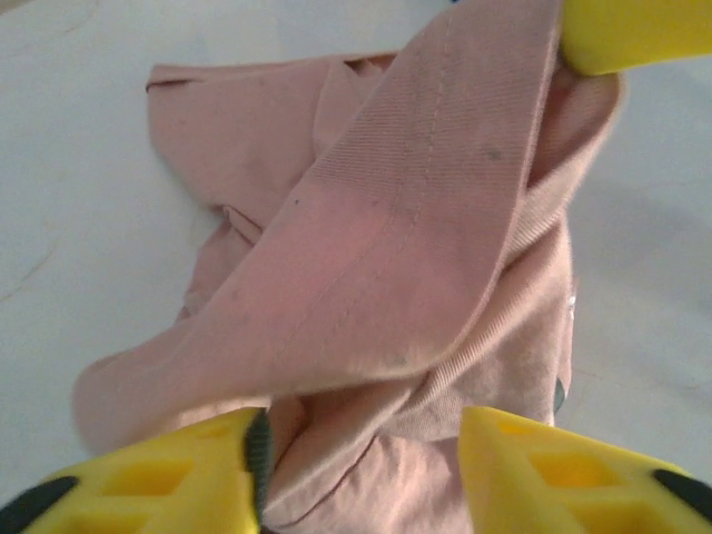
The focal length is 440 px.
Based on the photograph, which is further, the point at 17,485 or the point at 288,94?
the point at 288,94

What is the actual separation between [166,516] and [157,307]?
26.7cm

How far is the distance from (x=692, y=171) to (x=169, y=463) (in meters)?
0.432

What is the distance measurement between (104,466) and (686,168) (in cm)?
43.9

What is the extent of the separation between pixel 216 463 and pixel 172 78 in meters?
0.384

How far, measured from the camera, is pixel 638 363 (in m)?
0.286

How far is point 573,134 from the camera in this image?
78mm

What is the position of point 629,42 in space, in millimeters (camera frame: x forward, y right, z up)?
(70, 44, 36)

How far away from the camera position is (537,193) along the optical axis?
0.080 metres

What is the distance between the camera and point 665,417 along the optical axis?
271mm

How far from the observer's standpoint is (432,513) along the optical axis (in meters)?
0.229

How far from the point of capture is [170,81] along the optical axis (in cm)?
37.5

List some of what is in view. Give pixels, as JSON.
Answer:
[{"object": "t-shirt", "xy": [378, 223]}]

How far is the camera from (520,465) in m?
0.066

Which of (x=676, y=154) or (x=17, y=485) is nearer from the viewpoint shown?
(x=17, y=485)

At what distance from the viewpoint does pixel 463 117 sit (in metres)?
0.082

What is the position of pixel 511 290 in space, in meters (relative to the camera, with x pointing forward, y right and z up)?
(0.101, 0.036, -0.006)

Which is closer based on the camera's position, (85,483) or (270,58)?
(85,483)
